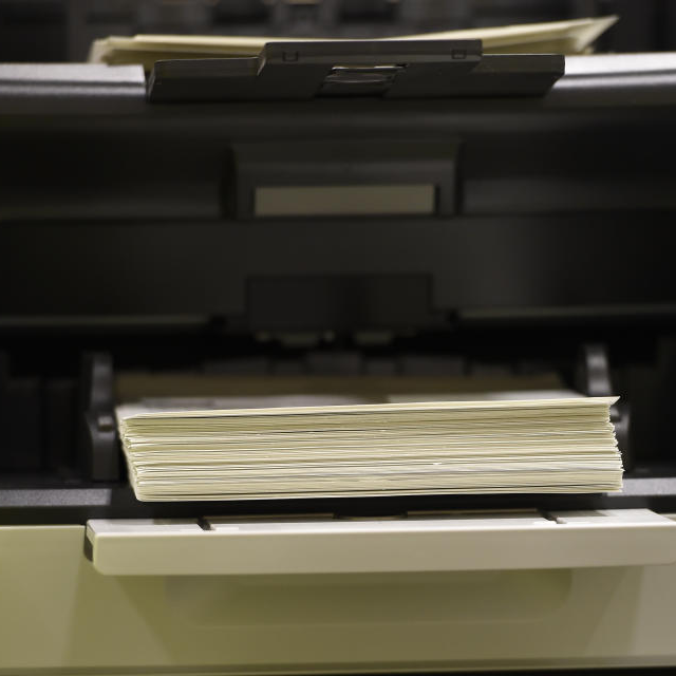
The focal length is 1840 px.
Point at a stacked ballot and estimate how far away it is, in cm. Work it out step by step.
Location: (254, 47)
Opposite edges: (89, 55), (613, 21)
Apparent size = sqrt((613 - 89)**2 + (55 - 21)**2) = 525 px
True size ~ 25.0 cm
Depth = focal length * true size / apparent size = 1840 * 25.0 / 525 = 87.6 cm
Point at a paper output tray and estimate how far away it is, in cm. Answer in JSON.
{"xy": [381, 543], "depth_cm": 77.0}
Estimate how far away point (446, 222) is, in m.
0.90
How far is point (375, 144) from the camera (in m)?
0.87
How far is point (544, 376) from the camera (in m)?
0.93
